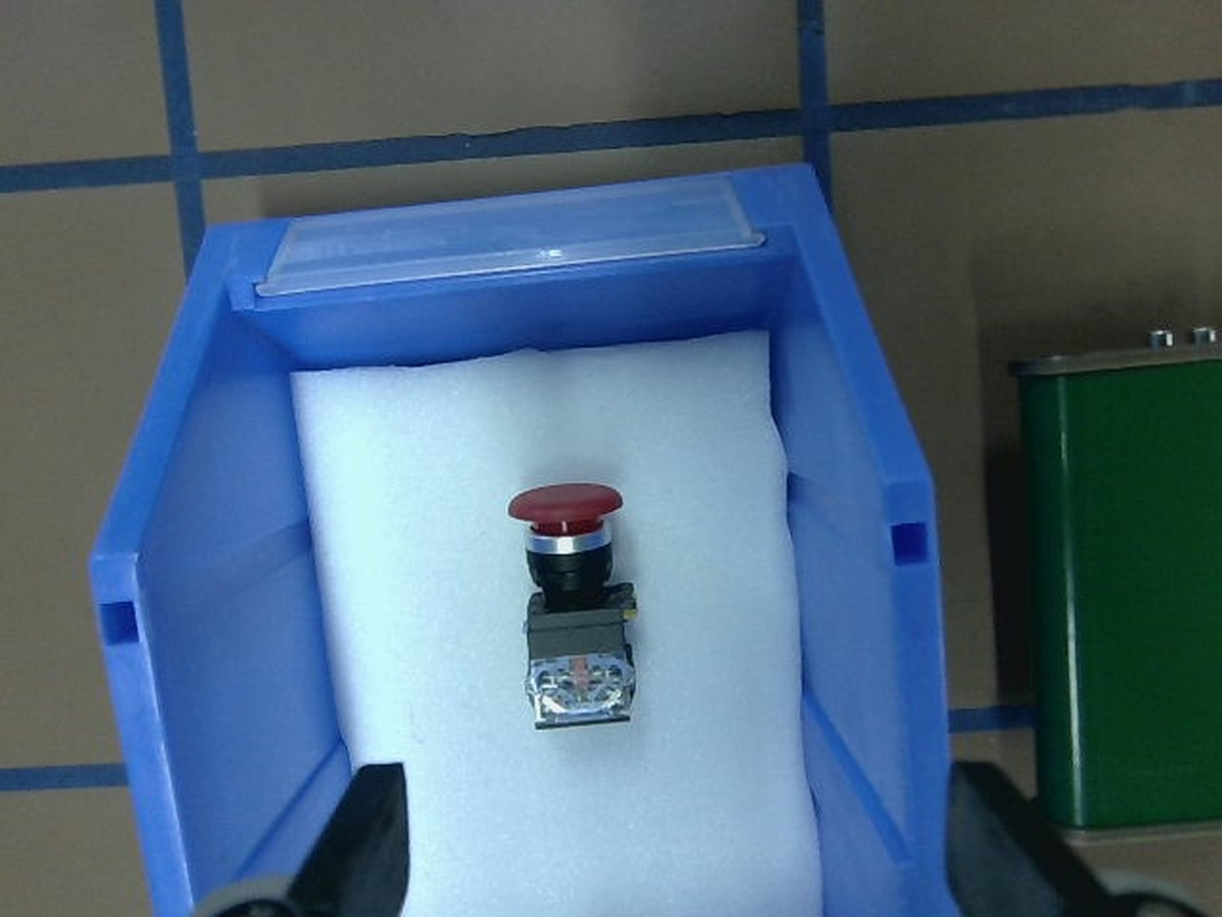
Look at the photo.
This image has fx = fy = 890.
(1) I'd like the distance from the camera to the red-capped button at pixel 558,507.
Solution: 30.0 cm.
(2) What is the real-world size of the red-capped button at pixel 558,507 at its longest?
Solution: 3.7 cm.
